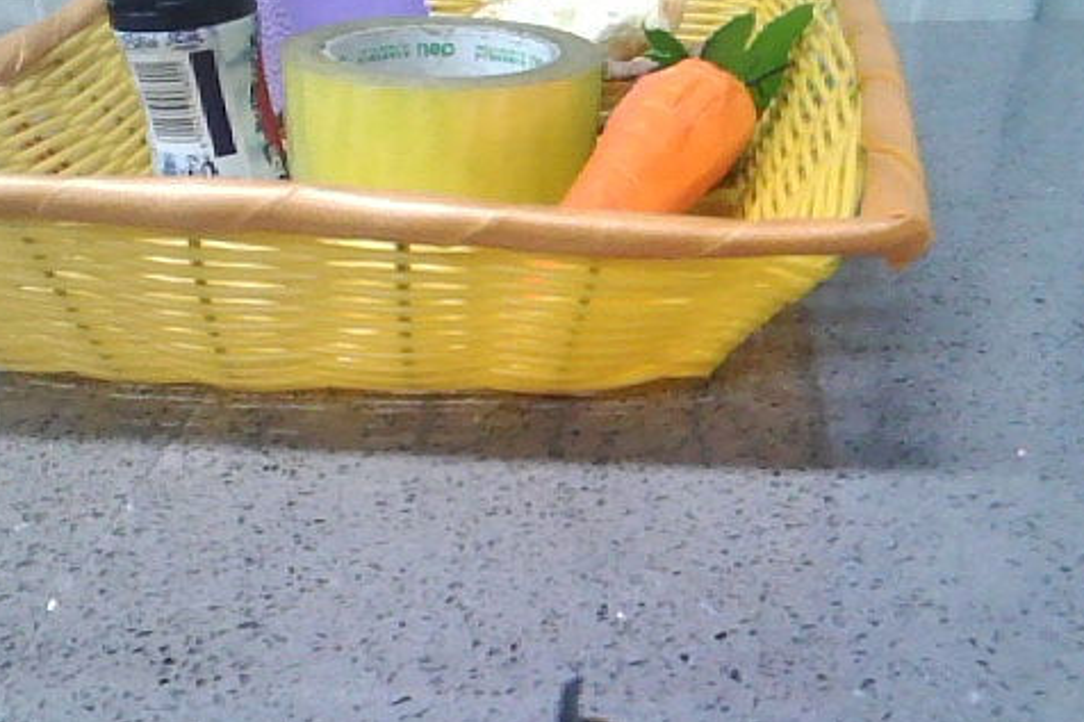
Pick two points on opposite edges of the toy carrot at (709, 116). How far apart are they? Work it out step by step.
Physical size: about 4.1 cm
Edges: (636, 80), (750, 137)
Size in pixels = sqrt((750 - 636)^2 + (137 - 80)^2) = 127 px
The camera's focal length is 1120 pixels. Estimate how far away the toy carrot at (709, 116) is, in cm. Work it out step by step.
Depth = focal length * physical size / size in pixels = 1120 * 4.1 / 127 = 36.2 cm
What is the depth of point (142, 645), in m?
0.220
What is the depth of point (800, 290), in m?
0.249
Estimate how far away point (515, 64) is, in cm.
41.8
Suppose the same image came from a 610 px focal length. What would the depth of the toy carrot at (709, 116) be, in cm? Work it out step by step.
Depth = focal length * physical size / size in pixels = 610 * 4.1 / 127 = 19.7 cm
